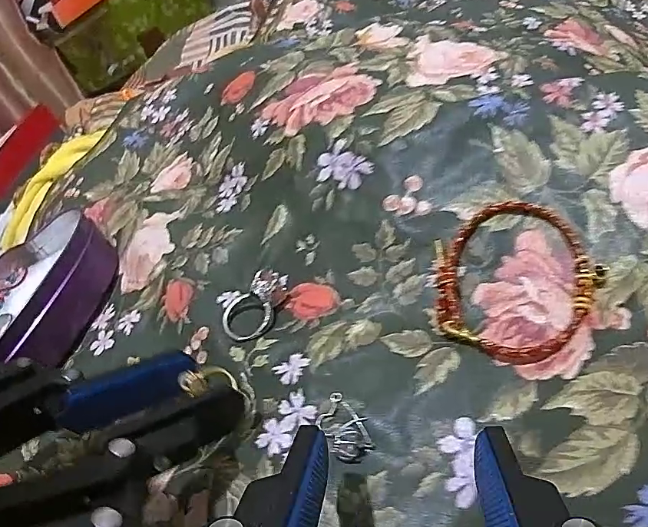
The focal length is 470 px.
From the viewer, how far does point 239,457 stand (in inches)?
5.99

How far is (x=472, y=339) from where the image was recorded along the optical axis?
0.507ft

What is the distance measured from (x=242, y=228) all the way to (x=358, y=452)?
0.13 m

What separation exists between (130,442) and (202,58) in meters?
1.03

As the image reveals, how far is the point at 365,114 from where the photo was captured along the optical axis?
220 mm

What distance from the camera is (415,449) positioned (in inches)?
5.45

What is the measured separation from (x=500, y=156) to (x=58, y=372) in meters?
0.19

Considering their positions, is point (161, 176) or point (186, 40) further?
point (186, 40)

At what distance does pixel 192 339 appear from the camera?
0.637 ft

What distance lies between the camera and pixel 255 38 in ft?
1.79

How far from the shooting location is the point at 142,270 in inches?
9.15

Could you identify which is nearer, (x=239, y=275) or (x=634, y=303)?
(x=634, y=303)

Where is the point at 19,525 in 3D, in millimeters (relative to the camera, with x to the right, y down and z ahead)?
(-80, 61, 88)

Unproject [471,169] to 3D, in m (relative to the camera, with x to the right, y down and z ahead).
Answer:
(0.059, -0.039, 0.185)

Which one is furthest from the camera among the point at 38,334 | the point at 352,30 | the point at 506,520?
the point at 352,30

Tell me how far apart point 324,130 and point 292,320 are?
3.63 inches

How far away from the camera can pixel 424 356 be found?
15.9 centimetres

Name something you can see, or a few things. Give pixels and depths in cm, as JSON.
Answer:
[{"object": "small silver earring", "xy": [349, 428], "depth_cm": 14.8}]
